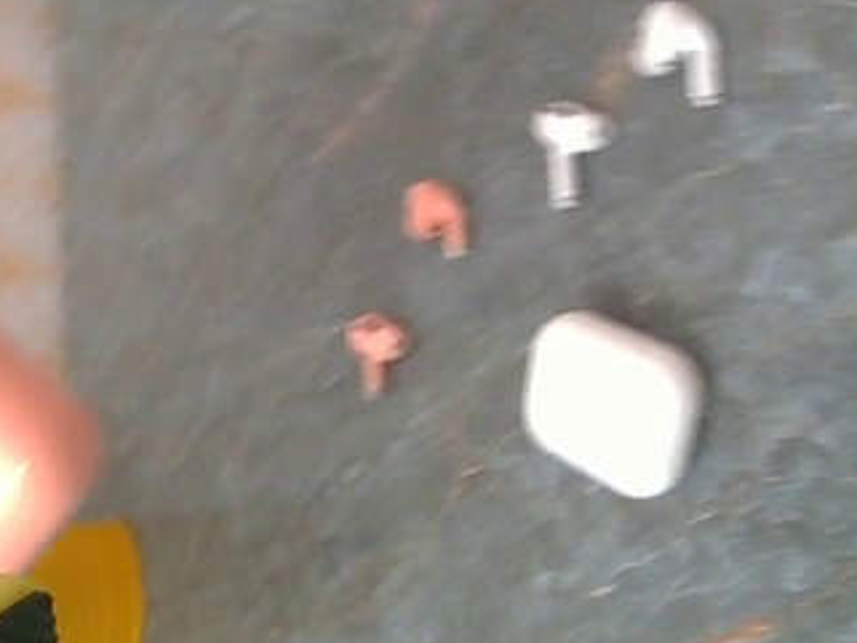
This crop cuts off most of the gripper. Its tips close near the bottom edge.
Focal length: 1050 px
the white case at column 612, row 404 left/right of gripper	Right.
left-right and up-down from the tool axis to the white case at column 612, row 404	Right 33 millimeters, down 101 millimeters.
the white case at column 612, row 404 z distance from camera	296 millimeters.
